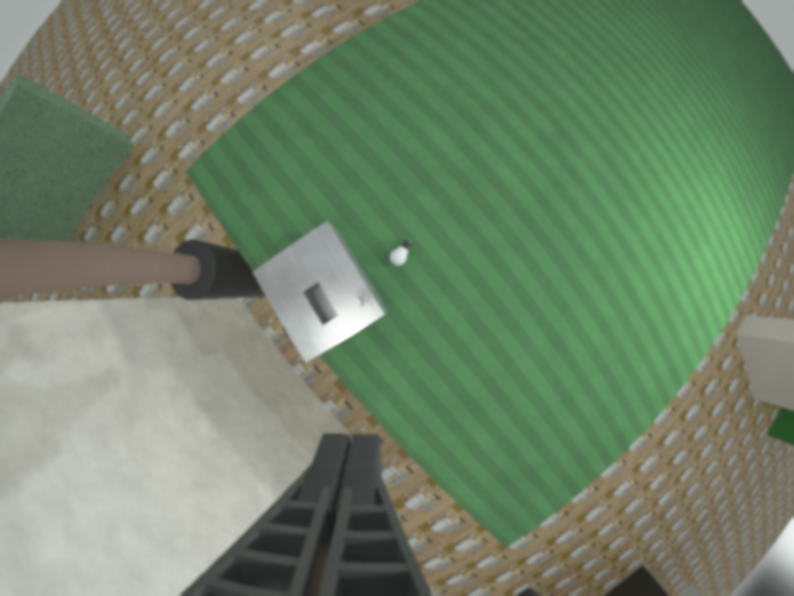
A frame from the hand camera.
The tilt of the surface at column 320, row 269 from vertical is 90 deg.
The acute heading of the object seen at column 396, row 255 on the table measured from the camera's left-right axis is 55 deg.
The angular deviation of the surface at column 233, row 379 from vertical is 0 deg.
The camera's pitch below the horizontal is 89 deg.
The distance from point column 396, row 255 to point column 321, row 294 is 4 in.
